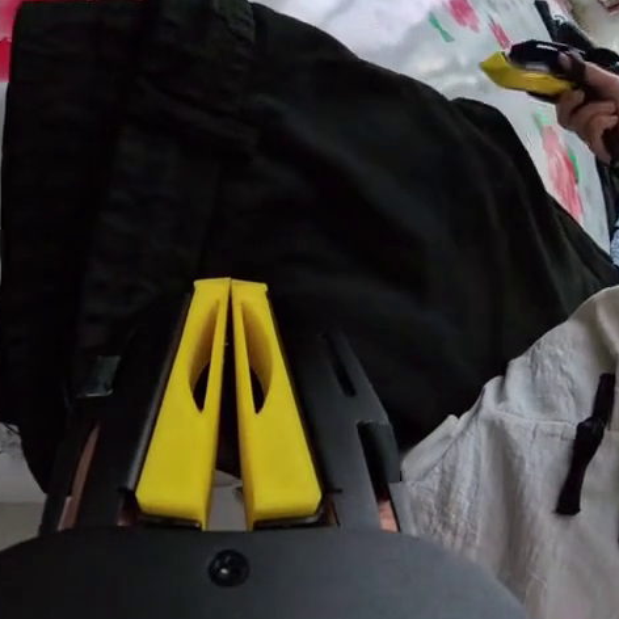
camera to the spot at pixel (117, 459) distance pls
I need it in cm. 6.3cm.
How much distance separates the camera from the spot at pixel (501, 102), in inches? 17.1in.
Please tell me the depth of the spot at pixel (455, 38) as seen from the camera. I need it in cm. 38.8cm.
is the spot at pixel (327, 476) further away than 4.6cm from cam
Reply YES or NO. YES.
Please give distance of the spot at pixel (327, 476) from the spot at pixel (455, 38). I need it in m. 0.533m.
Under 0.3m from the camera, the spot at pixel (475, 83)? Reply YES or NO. NO.
